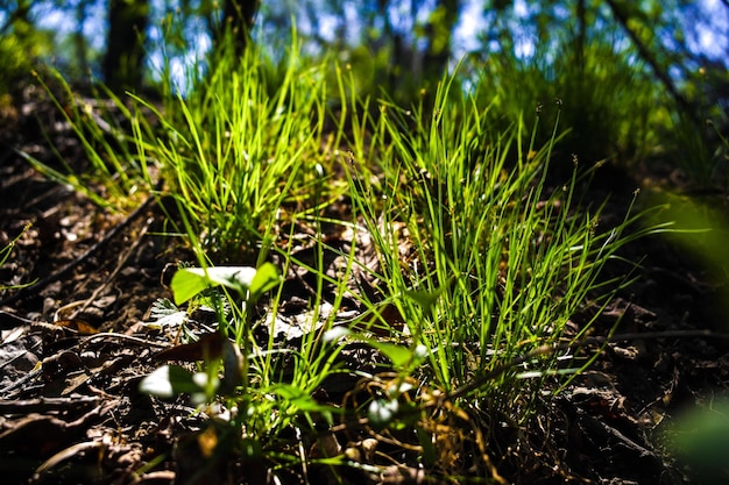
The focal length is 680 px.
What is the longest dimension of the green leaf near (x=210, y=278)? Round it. Roughly 0.04 metres
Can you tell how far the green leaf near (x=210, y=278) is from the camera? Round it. Roughly 0.33 metres
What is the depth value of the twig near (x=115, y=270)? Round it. Roughly 0.55 metres
